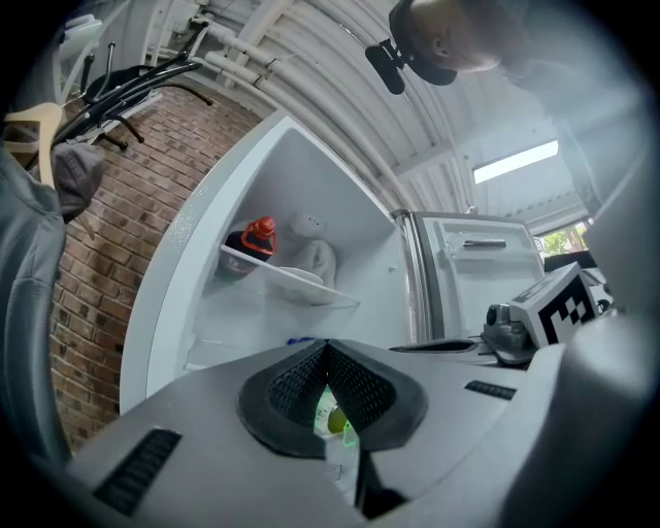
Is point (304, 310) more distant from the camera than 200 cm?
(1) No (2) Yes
1
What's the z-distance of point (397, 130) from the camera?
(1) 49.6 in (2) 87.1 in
1
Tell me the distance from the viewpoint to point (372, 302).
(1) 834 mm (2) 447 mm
2
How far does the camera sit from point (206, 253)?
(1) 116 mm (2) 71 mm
1
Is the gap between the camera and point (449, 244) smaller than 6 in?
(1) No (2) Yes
1
